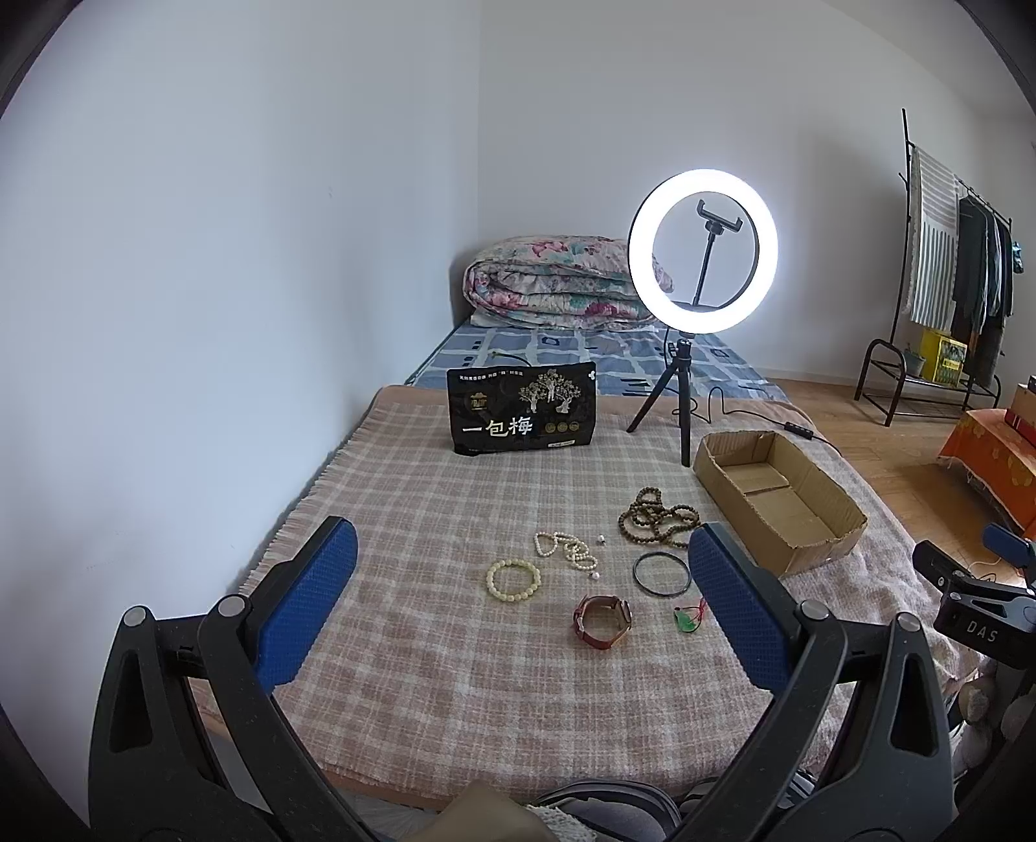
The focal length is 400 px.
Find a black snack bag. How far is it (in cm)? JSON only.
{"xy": [522, 409], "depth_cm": 63.2}
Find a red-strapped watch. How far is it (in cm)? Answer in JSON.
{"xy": [603, 621], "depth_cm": 36.4}
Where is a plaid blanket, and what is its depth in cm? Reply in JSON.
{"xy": [414, 491], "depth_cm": 54.7}
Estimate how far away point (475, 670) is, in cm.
31.2
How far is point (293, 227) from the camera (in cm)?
46.2
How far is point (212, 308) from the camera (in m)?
0.336
